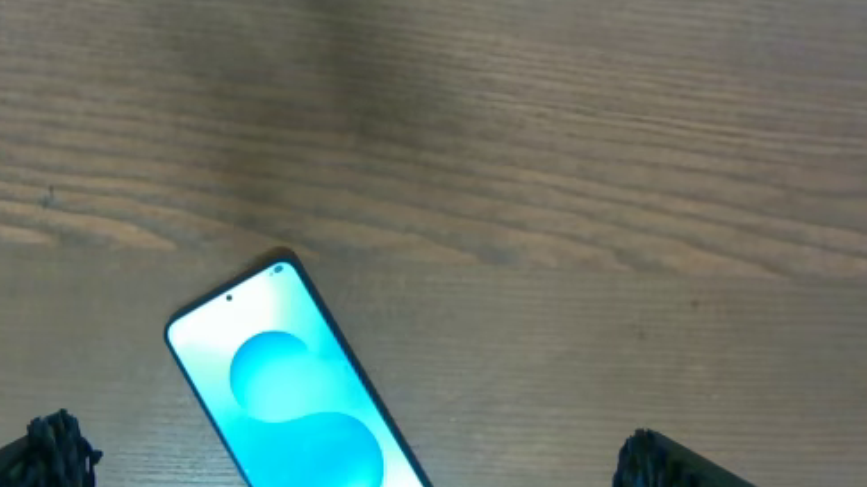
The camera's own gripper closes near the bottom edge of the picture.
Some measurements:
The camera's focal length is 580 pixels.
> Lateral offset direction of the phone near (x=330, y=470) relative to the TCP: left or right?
left
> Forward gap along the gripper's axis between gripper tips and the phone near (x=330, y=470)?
approx. 13.8 cm
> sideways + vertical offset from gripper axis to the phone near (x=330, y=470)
left 1.0 cm and down 14.4 cm
